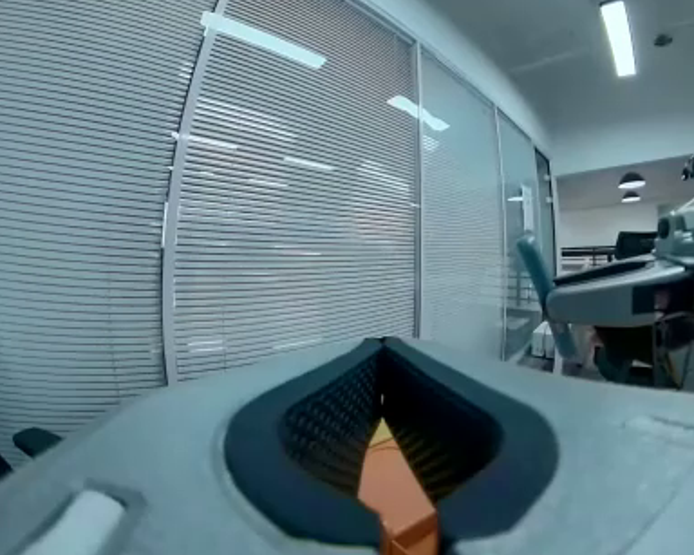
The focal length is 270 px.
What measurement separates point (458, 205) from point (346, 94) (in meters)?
1.000

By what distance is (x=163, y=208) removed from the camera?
0.744 meters

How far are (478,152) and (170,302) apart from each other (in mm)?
2056

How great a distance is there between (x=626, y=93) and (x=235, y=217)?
4665mm

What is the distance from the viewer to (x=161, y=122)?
27.18 inches

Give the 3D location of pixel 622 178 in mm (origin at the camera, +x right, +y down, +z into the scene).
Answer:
(4857, -1478, 3142)

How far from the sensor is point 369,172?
1.169 m

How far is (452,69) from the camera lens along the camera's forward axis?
148.1 centimetres

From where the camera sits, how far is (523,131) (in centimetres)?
231.7

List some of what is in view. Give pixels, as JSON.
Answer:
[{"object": "box", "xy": [405, 541]}]

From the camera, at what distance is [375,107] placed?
1140 mm

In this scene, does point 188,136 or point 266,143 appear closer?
point 188,136

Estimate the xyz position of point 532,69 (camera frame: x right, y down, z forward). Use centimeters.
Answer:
(209.3, -229.3, 205.1)

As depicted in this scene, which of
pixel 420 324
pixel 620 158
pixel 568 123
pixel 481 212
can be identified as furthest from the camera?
pixel 568 123

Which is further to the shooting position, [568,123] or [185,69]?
[568,123]

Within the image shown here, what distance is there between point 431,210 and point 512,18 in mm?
2356

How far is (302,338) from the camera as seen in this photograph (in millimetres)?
1067

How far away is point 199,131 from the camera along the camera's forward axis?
29.57 inches
